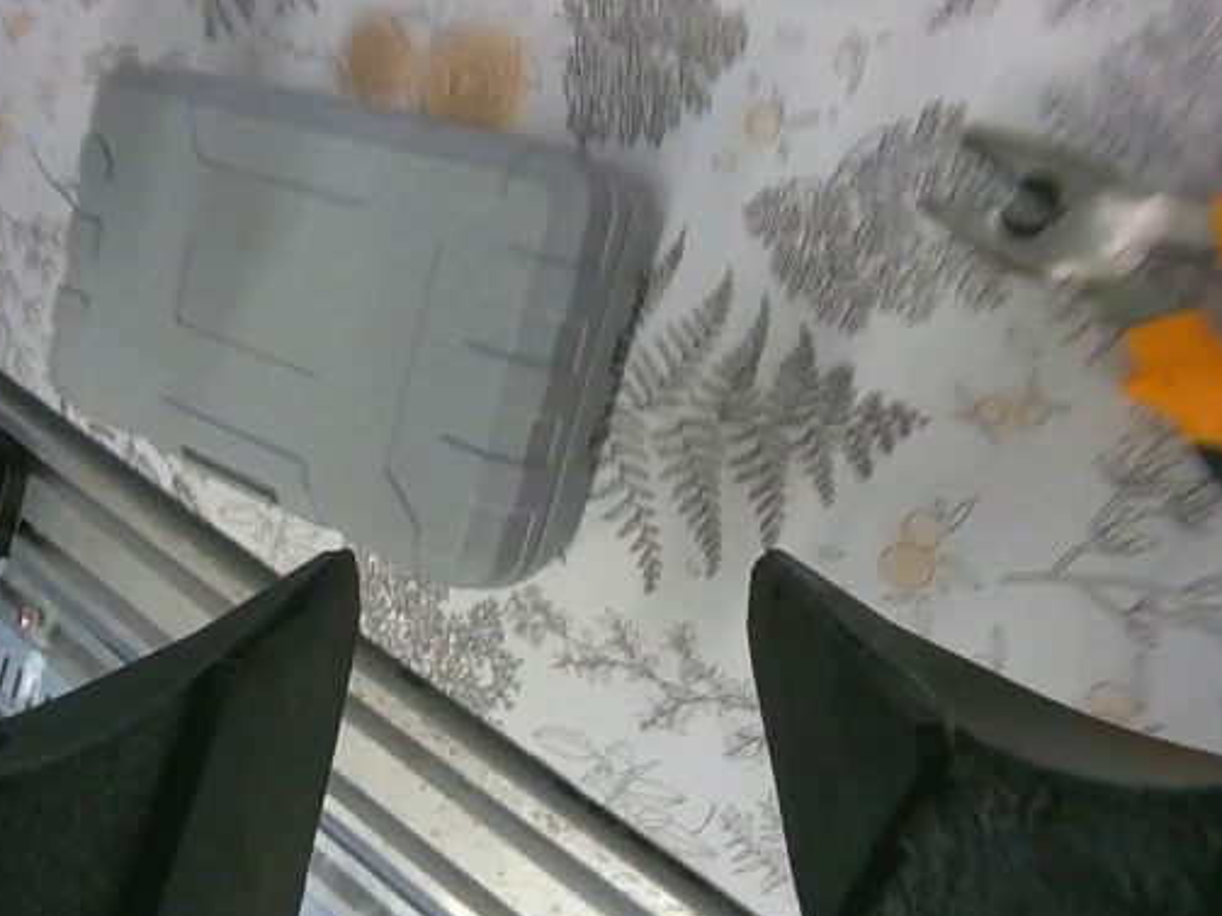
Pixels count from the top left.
Question: Tell me how wide the grey case at pixel (360,309) is. I need it in mm. Roughly is fine.
Answer: roughly 114 millimetres

Question: Estimate the camera's range to the grey case at pixel (360,309). I need it in mm. Roughly is fine.
Answer: roughly 259 millimetres

Question: I want to know how far the pliers at pixel (1077,227) is from the camera. I need it in mm. Roughly is fine.
Answer: roughly 203 millimetres

